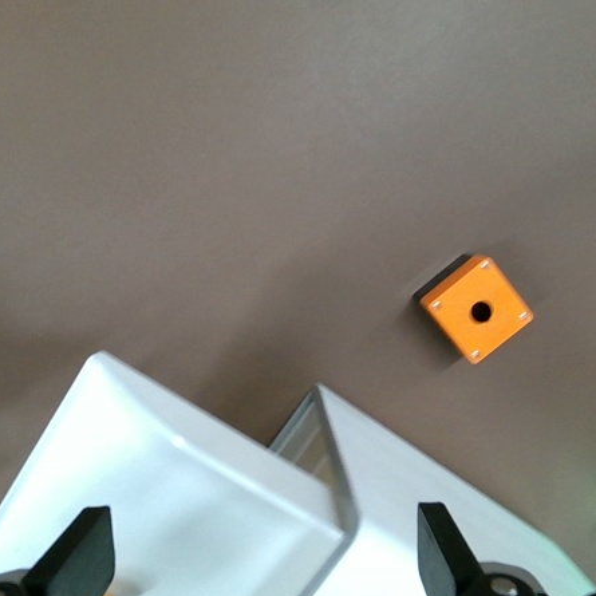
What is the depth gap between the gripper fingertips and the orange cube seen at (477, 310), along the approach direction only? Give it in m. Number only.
0.339
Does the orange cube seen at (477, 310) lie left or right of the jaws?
right
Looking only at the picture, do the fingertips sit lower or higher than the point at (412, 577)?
higher
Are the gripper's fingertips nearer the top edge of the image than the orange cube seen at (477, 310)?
no
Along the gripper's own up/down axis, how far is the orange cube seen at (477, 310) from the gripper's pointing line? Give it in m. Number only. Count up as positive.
0.034
